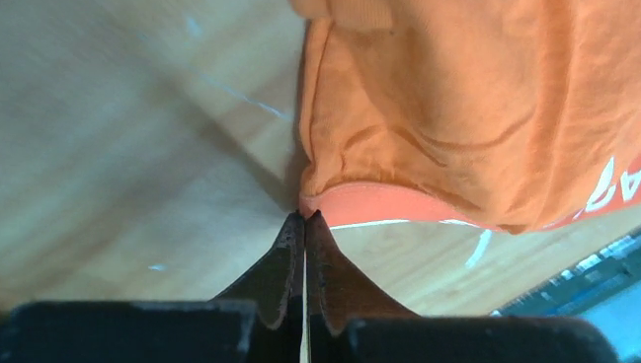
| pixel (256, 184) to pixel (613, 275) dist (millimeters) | 342 |
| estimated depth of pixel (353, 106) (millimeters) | 125 |
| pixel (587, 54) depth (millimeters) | 130 |
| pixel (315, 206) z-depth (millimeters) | 145 |
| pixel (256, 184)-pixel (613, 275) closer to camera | pixel (256, 184) |
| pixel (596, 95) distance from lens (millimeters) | 139 |
